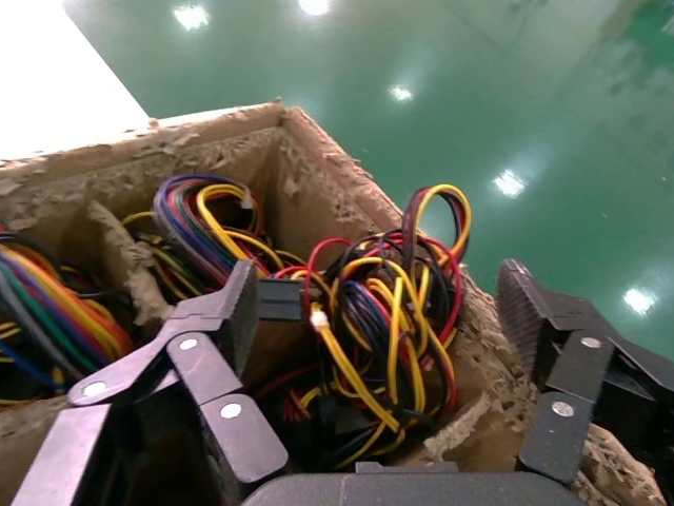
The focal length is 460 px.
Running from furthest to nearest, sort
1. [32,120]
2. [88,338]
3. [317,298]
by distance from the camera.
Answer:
[32,120], [317,298], [88,338]

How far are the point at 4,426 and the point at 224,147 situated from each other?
0.146 meters

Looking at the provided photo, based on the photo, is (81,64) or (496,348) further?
(81,64)

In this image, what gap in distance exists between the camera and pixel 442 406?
0.197 metres

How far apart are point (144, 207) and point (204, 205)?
3.5cm

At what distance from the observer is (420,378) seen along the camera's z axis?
0.607 feet

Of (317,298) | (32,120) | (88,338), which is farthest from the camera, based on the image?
(32,120)

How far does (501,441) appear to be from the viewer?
0.644 ft

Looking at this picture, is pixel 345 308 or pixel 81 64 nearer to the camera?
pixel 345 308

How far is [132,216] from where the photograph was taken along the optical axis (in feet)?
0.684

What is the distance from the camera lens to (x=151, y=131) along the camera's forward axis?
213 millimetres

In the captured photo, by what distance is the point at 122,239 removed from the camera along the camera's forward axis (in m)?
0.191

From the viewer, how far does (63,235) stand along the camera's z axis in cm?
19.7

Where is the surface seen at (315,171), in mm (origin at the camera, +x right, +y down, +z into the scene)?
(-11, -42, 236)

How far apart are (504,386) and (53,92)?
1.989ft

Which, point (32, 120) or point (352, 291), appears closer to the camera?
point (352, 291)

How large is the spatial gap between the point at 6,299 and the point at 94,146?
3.14 inches

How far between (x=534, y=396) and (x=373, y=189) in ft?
0.389

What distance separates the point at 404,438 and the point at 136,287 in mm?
128

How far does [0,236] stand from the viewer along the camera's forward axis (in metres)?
0.151

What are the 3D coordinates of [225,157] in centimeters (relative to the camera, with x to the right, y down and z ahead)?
(-5.6, -4.8, 23.2)

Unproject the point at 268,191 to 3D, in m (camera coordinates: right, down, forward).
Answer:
(-0.038, -0.034, 0.258)

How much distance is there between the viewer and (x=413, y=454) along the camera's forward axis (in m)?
0.183
